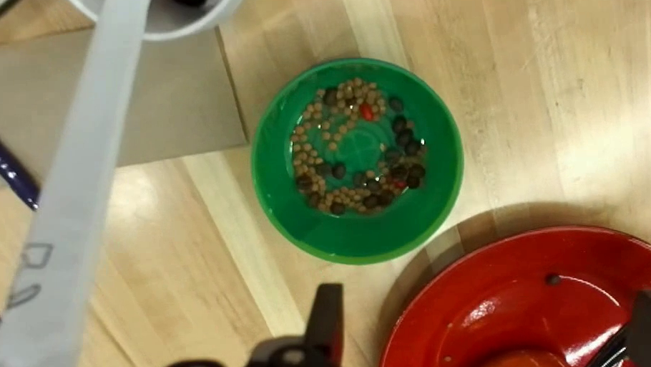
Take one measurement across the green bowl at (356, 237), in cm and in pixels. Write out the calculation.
Real size ≈ 12.0 cm
Edge pixels: (251, 161), (463, 161)
Size in pixels = 463 - 251 = 212 px
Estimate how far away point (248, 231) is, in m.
0.367
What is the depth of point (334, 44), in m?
0.320
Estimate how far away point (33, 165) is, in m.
0.334
